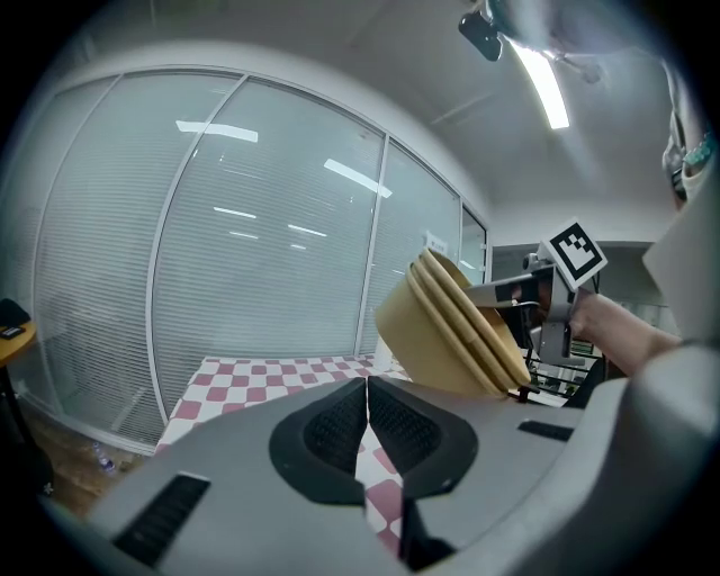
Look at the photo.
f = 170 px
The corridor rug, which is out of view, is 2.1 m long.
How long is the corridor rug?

2.1 m

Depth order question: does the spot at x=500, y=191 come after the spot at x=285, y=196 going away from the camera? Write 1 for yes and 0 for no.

1

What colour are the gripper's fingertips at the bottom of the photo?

The fingertips are black.

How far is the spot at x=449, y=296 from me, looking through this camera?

91mm

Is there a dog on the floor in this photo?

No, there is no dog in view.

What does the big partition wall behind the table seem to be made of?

It seems to be made of glass panels in a metal frame.

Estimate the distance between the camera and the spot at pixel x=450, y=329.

89mm

